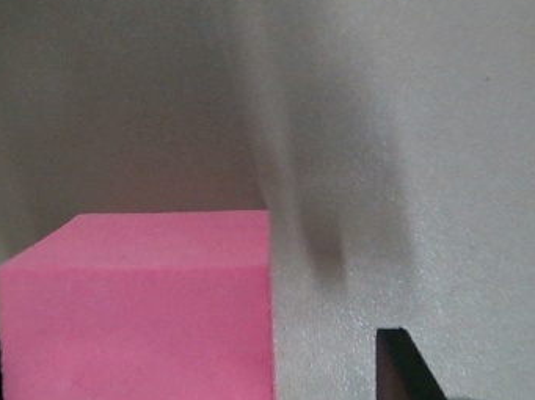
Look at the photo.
How far apart are the fingertips and the bright pink block? In centimetres, please. Don't use digits.
four centimetres
